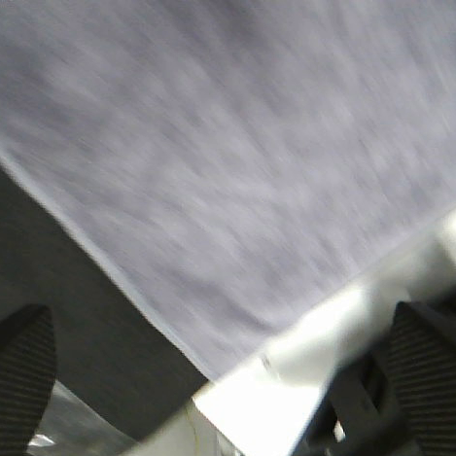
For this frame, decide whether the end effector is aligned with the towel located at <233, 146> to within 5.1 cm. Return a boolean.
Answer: True
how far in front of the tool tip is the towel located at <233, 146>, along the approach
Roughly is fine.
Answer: Approximately 11 cm
